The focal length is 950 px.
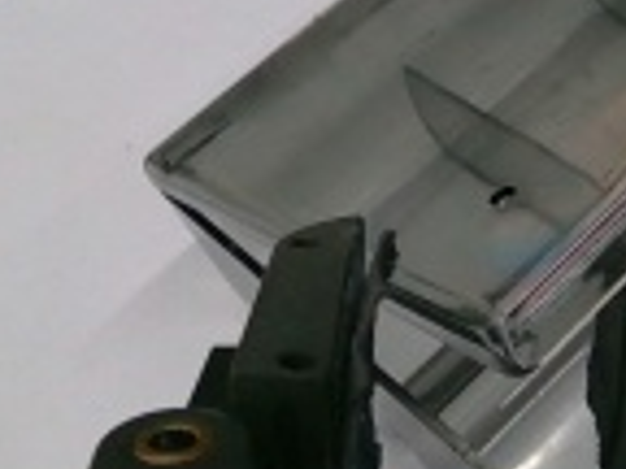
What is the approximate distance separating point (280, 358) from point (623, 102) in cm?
16.7

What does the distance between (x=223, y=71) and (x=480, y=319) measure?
0.190 metres

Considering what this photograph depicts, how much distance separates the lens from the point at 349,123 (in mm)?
217

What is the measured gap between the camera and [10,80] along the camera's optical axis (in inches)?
12.14

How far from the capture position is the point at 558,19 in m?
0.244

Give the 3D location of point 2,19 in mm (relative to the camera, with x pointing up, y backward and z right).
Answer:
(71, -330, -101)

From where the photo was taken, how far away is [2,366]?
0.239 m

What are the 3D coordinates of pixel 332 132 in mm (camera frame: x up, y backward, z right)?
(23, -215, 5)

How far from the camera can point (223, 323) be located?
225 millimetres

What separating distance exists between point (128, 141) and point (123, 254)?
40 mm

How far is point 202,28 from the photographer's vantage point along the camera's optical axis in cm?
29.5

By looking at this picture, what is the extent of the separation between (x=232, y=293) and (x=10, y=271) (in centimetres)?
6.6

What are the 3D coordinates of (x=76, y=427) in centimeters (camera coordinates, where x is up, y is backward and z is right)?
(-4.4, -22.0, -5.3)

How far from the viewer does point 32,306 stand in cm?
24.7

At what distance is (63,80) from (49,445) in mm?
125

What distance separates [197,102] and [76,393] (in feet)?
0.302

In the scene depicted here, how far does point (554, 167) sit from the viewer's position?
18.7 centimetres

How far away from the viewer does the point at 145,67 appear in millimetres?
292
